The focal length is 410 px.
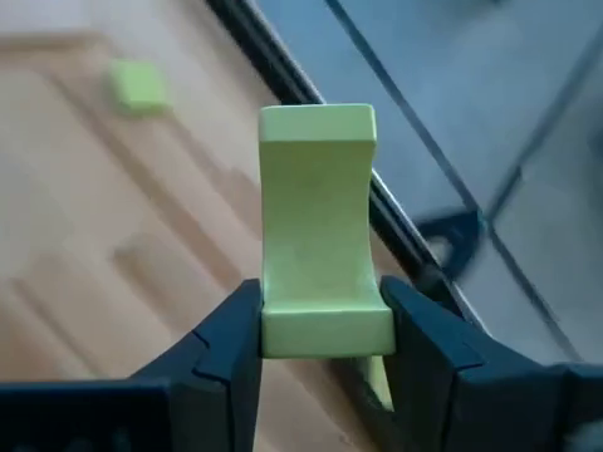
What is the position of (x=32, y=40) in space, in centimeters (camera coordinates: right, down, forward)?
(-16.6, -11.4, 24.0)

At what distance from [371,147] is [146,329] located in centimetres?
19.7

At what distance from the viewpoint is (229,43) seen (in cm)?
32.2

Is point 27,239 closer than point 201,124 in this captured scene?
Yes

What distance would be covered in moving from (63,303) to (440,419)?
0.221 metres

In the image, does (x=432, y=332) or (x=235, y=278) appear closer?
(x=432, y=332)

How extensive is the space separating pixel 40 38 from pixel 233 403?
0.907ft

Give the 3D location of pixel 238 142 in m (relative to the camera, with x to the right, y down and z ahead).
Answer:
(-0.048, -0.063, 0.307)

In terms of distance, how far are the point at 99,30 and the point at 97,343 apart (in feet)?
0.668

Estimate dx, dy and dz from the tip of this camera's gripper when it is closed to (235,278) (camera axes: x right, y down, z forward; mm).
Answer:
(-51, 17, 173)

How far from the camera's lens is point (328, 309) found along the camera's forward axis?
0.092 meters

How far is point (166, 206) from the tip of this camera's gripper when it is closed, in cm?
18.5

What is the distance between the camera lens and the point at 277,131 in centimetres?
10.2

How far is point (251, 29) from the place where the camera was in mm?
328

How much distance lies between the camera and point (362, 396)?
0.319 meters

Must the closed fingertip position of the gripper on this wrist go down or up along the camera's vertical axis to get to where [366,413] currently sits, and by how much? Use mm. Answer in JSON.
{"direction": "down", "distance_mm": 127}

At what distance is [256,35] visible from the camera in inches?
12.92

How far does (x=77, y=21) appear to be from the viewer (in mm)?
258

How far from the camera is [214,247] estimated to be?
278mm

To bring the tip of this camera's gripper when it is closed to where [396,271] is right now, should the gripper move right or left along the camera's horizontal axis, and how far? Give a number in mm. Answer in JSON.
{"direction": "right", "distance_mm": 79}

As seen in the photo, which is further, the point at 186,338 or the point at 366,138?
the point at 366,138

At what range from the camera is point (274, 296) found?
100mm

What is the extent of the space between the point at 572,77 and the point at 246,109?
2085 millimetres

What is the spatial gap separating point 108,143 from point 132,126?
0.81 inches

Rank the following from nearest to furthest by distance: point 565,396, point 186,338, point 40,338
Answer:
point 565,396
point 186,338
point 40,338

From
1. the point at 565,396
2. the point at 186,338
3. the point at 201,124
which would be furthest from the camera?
the point at 201,124

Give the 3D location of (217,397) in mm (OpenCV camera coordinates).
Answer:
(-12, 24, 56)
